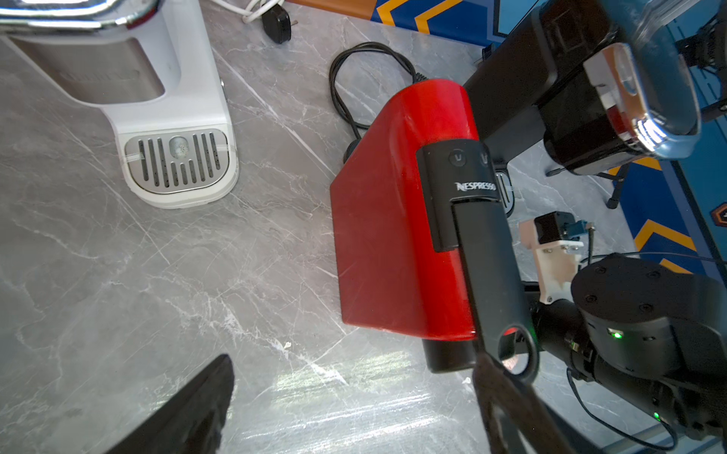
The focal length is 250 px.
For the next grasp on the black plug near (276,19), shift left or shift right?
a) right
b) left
b)
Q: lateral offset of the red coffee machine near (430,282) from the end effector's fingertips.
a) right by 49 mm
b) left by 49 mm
a)
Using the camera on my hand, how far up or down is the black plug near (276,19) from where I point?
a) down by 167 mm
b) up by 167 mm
b)
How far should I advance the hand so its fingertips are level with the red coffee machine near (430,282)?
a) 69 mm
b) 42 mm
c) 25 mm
a)
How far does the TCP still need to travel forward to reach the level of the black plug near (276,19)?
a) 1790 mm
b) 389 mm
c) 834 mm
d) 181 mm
b)
